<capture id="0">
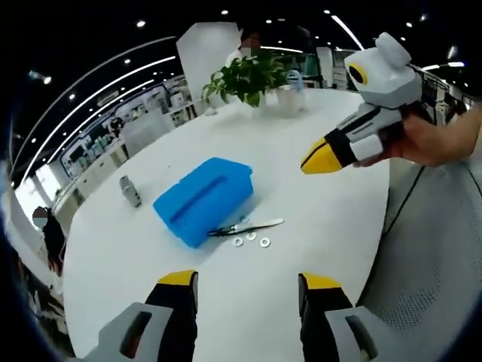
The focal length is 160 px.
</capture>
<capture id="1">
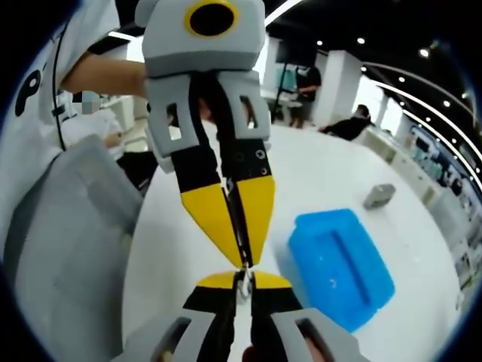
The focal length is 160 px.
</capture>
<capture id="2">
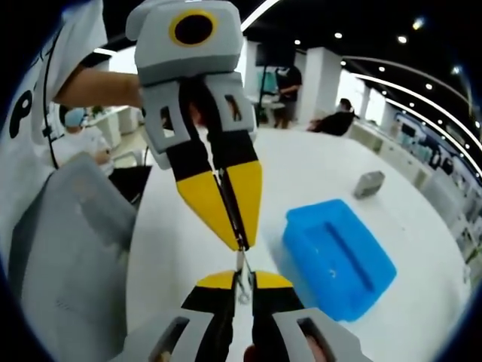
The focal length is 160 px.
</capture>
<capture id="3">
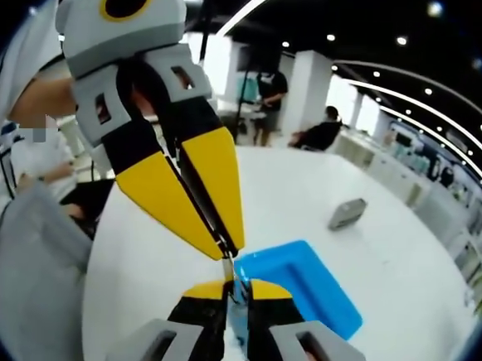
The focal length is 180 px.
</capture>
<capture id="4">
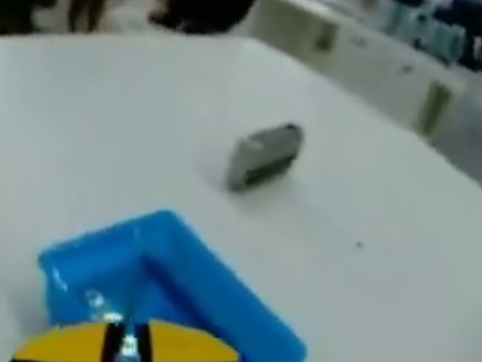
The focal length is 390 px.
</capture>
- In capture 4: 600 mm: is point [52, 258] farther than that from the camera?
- Nope.
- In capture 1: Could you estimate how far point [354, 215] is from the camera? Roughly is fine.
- 215 mm.
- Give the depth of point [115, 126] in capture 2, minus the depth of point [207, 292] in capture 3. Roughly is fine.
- 1917 mm.
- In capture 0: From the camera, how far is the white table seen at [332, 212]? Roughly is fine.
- 235 mm.
